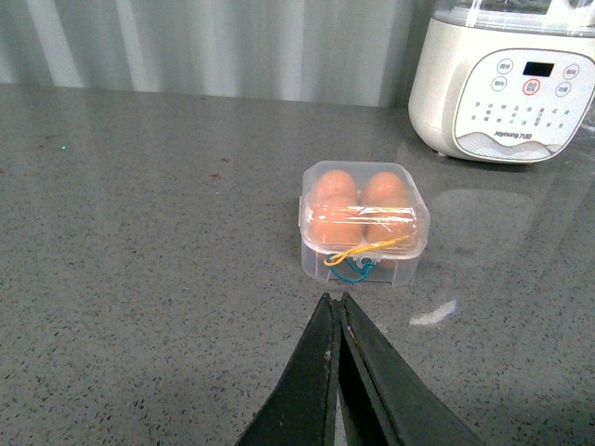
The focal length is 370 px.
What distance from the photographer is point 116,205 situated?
1.238 ft

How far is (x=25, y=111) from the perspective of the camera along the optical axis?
600 millimetres

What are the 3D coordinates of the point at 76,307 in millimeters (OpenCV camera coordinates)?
(-158, 56, 264)

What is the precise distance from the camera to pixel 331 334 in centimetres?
8.0

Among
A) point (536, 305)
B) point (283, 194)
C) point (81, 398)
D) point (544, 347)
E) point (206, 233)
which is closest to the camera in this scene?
point (81, 398)

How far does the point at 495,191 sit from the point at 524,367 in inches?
10.35

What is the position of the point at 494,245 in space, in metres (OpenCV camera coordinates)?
(0.189, 0.016, 0.354)

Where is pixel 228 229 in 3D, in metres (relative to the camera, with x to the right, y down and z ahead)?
(-0.065, 0.000, 0.352)

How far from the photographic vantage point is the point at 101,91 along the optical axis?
0.718 metres

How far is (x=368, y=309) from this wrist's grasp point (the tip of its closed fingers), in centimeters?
18.6

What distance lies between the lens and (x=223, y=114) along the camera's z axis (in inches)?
25.07

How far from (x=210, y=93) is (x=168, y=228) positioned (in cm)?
45.4

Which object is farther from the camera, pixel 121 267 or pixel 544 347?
pixel 121 267

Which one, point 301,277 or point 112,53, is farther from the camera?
point 112,53

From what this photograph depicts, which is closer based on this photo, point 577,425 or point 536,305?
point 577,425

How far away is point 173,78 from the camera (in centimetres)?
70.4

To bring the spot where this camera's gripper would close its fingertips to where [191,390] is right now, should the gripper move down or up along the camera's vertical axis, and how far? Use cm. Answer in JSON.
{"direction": "down", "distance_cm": 7.4}

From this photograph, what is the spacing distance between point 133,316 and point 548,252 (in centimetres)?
36.8

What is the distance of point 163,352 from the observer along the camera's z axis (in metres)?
0.236

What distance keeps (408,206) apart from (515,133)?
0.888 feet

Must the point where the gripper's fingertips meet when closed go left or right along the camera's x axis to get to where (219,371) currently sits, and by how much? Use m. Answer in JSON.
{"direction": "left", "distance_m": 0.056}

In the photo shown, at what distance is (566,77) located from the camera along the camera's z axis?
0.415 m

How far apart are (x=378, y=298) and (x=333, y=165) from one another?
129 millimetres

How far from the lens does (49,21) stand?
0.655 metres

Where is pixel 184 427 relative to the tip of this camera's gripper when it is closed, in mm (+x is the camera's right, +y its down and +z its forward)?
(-70, 86, 97)

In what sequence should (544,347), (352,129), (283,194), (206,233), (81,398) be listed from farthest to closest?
(352,129) → (283,194) → (206,233) → (544,347) → (81,398)

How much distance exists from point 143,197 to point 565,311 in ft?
1.309
